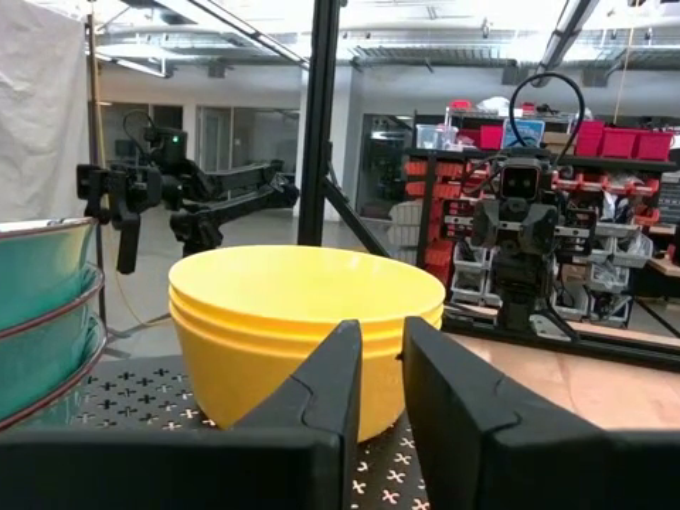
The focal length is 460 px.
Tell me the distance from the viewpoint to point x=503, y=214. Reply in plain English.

Along the camera's viewing axis, point x=503, y=214 is 0.580 m out.

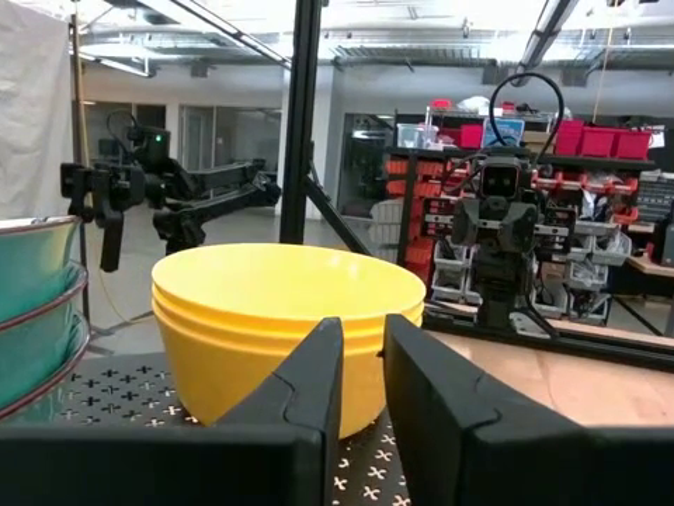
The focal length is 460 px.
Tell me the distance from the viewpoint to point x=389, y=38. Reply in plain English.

Along the camera's viewing axis, point x=389, y=38 is 5.068 m out.

